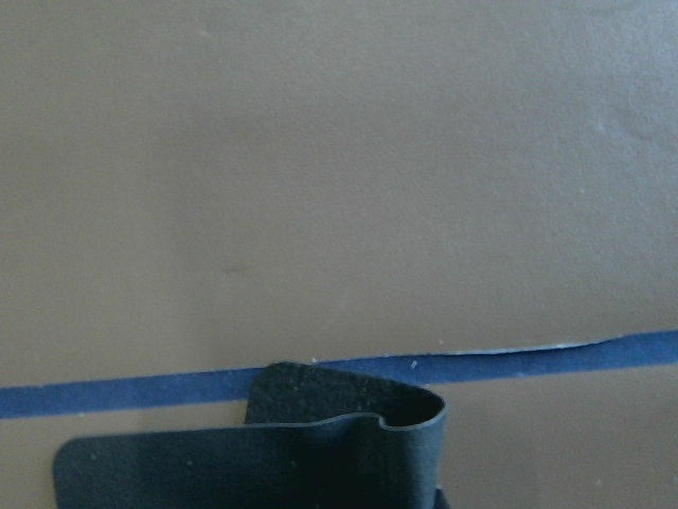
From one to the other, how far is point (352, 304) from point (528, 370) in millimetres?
59

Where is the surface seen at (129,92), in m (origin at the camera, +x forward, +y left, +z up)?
(0.157, 0.067, 0.051)

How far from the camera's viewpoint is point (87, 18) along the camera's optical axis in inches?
6.15

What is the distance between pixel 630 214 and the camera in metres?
0.153

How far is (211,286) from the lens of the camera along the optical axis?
15.8 cm

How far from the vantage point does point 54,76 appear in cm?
15.7

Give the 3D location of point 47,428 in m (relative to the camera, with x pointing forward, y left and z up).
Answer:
(0.158, 0.095, -0.057)

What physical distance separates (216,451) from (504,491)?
3.57 inches

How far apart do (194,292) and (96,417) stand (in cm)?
5.1

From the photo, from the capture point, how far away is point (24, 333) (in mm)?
159

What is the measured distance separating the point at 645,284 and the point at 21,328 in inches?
7.85

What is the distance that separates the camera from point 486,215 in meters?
0.155

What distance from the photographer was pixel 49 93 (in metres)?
0.157

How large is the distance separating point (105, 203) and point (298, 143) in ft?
0.213

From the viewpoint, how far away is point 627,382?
0.154m

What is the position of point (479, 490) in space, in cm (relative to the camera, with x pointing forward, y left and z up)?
(15.5, -4.4, -7.5)

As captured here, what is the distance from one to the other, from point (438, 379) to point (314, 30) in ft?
0.383

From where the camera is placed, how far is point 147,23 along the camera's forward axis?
6.13 inches
